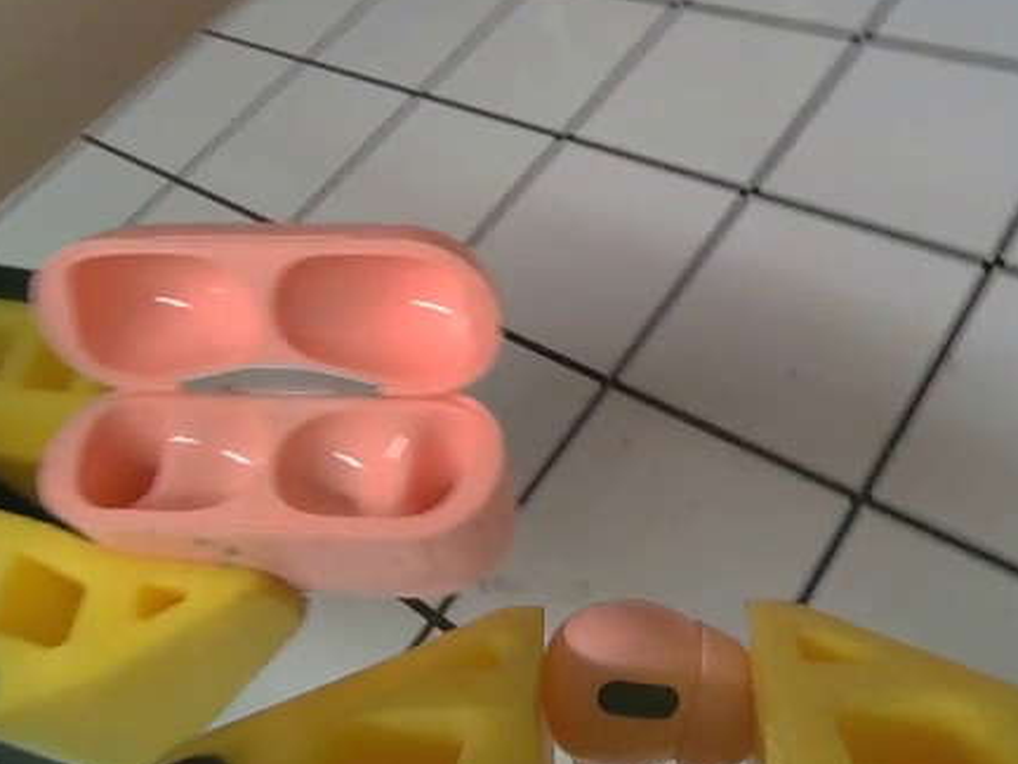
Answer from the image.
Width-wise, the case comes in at 5.5cm.
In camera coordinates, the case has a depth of 12.1cm.
